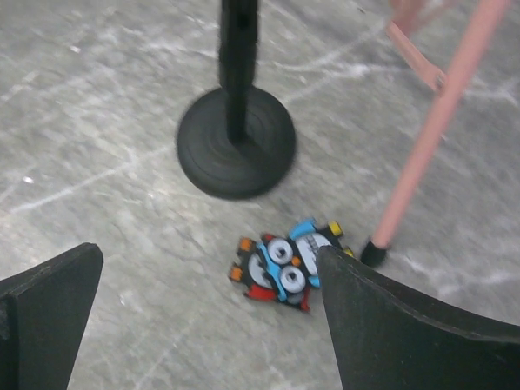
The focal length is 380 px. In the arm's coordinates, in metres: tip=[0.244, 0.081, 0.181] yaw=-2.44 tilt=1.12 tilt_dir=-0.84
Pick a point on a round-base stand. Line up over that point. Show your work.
Round-base stand: pixel (236, 169)
Going straight down, the gripper lands at: (224, 281)
Offset right in the picture: about 0.010 m
Offset up in the picture: about 0.094 m
Picture right, in the arm's axes = (cos(yaw), sin(yaw)) = (cos(-2.44), sin(-2.44)) = (-0.764, -0.645)
Picture up, in the arm's axes = (-sin(yaw), cos(yaw)) = (0.645, -0.764)
Move = offset right * picture right + offset up * picture up = 0.010 * (-0.764, -0.645) + 0.094 * (0.645, -0.764) = (0.053, -0.078) m
Target = tip + move = (0.244, 0.081) + (0.053, -0.078) = (0.297, 0.003) m
Length of the move = sqrt(0.053^2 + (-0.078)^2) = 0.094 m
Lined up already (within 0.02 m)? 0.094 >= 0.02, so no
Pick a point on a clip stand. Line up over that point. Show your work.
Clip stand: pixel (236, 139)
Going straight down, the gripper lands at: (224, 281)
Offset right in the picture: about 0.010 m
Offset up in the picture: about 0.119 m
Picture right, in the arm's axes = (cos(yaw), sin(yaw)) = (cos(-2.44), sin(-2.44)) = (-0.764, -0.645)
Picture up, in the arm's axes = (-sin(yaw), cos(yaw)) = (0.645, -0.764)
Move = offset right * picture right + offset up * picture up = 0.010 * (-0.764, -0.645) + 0.119 * (0.645, -0.764) = (0.069, -0.097) m
Target = tip + move = (0.244, 0.081) + (0.069, -0.097) = (0.313, -0.016) m
Length of the move = sqrt(0.069^2 + (-0.097)^2) = 0.119 m
Lined up already (within 0.02 m)? 0.119 >= 0.02, so no
